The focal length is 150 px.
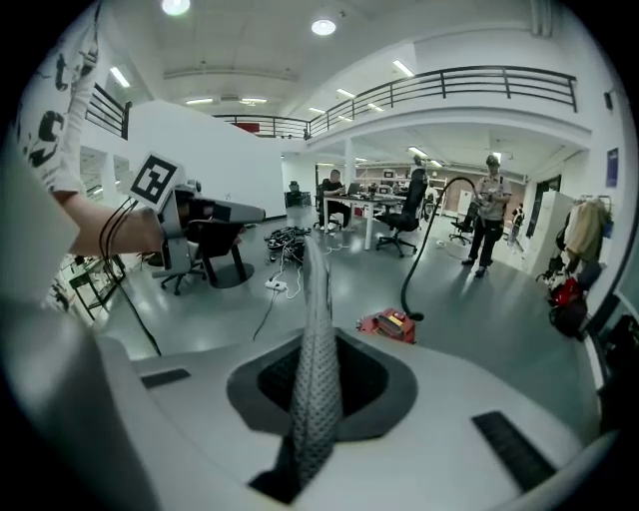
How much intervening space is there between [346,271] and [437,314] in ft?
3.429

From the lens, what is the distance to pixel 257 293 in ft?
4.631

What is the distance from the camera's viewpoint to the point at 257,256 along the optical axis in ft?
7.043

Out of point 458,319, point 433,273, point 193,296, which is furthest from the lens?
point 433,273

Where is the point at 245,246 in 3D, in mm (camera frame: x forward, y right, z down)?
(2551, -1459, -153)

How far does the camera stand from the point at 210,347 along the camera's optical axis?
84.2cm

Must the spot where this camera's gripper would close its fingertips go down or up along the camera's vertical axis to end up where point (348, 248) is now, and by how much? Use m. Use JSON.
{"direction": "up", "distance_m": 0.156}

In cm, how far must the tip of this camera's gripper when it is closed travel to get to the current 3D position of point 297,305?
126.8

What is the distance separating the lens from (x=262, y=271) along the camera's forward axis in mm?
1785

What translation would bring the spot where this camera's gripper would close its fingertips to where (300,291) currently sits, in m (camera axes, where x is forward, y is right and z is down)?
(1.337, -0.241, 0.316)

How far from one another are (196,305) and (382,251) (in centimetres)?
250.6

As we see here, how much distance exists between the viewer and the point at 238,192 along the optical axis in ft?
11.032

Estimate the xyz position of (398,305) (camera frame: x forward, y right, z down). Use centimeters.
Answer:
(124.1, 66.2, 46.4)

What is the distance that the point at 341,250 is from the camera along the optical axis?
230.8 cm

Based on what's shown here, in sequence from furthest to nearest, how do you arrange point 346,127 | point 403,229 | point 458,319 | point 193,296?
point 346,127 > point 403,229 > point 193,296 > point 458,319

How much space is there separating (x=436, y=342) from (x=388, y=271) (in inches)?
38.70

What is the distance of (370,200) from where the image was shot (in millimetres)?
1982

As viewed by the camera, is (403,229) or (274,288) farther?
(403,229)

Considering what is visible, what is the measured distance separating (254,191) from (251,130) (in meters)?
2.866

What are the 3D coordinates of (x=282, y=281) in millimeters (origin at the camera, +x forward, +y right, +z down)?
(1590, -470, 300)

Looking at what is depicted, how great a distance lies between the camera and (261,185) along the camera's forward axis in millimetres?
3761

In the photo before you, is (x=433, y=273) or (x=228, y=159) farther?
(x=228, y=159)

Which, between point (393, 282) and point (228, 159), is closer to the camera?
point (393, 282)

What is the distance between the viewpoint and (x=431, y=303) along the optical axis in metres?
1.219

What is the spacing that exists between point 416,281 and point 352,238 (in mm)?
1480

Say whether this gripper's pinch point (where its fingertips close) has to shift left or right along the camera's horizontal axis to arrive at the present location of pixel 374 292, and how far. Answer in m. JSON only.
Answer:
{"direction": "right", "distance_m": 0.495}

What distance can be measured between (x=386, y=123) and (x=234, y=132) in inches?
143.84
